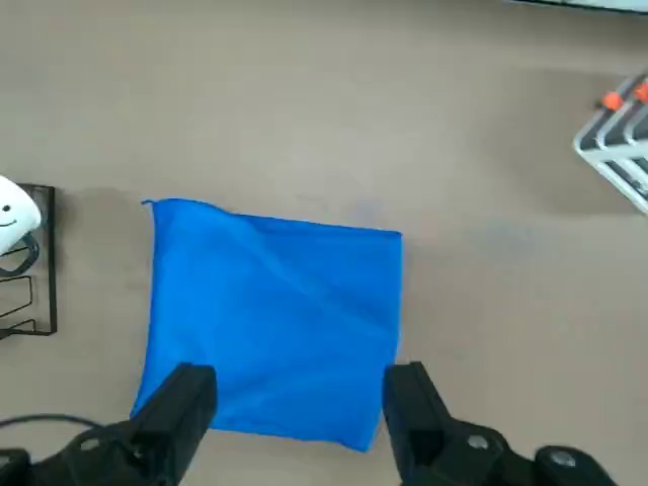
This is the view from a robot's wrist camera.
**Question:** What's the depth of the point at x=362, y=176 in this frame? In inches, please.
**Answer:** about 22.5 inches

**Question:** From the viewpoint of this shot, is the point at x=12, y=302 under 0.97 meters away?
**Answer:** yes

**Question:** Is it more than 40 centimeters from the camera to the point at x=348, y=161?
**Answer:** yes

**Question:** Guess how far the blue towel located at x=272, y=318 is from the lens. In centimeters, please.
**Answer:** about 59.3 centimeters

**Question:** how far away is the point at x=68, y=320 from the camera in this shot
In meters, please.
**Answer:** about 0.605 meters

